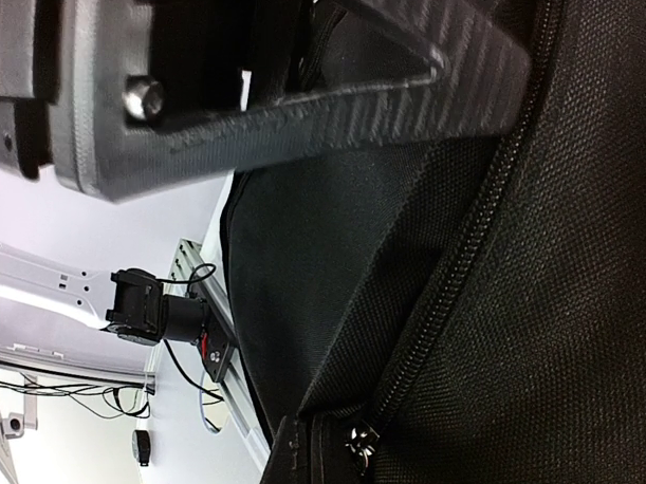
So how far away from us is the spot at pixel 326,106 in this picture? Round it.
Approximately 6 cm.

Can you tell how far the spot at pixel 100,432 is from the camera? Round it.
I'd estimate 71 cm.

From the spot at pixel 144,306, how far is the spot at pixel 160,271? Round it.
My estimate is 25 cm.

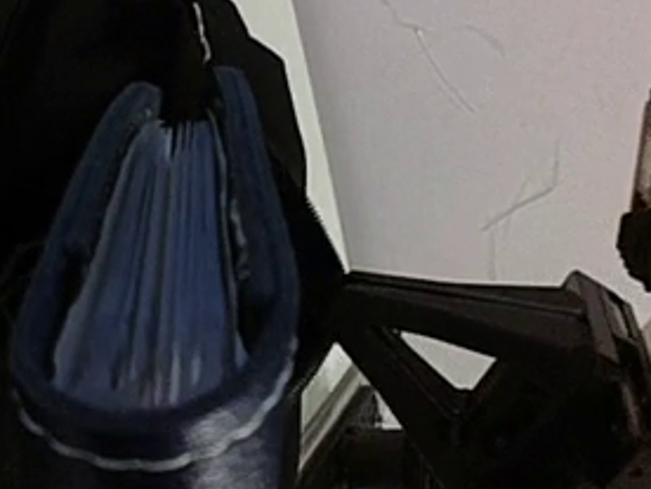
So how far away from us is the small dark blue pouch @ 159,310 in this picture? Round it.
Approximately 6 cm.

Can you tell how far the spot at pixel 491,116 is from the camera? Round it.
I'd estimate 77 cm.

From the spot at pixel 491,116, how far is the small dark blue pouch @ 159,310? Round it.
My estimate is 74 cm.

